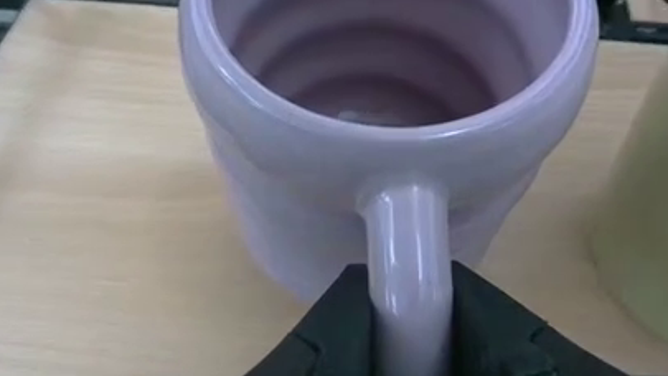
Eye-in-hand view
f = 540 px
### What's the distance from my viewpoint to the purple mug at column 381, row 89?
16.4 cm

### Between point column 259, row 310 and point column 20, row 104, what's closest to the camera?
Point column 259, row 310

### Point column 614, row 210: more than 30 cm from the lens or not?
No

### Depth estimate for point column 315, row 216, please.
10.2 cm

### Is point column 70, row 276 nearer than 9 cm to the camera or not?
No

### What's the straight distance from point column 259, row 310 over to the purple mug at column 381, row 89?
8.4 cm

